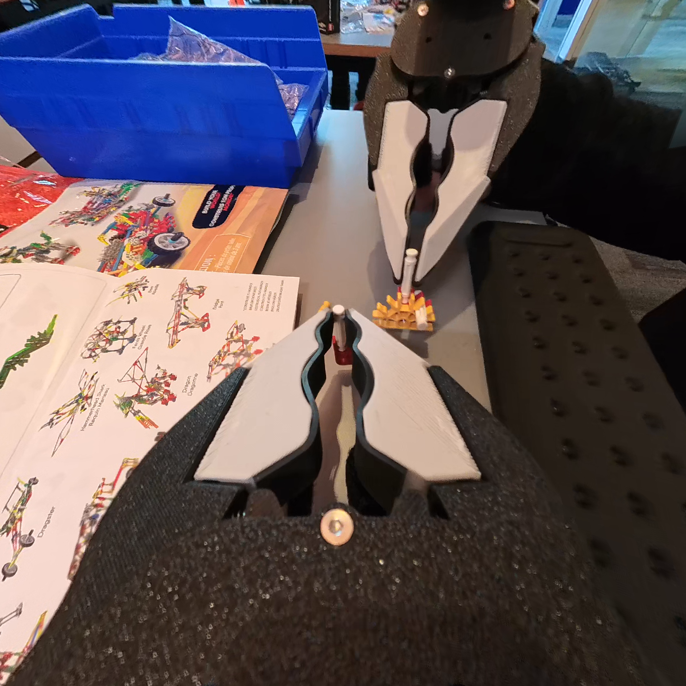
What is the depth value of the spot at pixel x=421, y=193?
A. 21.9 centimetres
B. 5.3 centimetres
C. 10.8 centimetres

A.

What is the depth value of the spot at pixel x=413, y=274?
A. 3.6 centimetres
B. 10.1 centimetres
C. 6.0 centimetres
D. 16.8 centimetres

D.

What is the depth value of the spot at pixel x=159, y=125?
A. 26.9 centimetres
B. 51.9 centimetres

A.

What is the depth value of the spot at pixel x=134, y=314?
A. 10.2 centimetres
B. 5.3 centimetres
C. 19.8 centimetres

C.

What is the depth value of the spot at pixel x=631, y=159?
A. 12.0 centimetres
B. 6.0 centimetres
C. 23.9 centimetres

C.

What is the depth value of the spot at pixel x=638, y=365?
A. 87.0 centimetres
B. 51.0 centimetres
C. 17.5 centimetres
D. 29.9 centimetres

C.

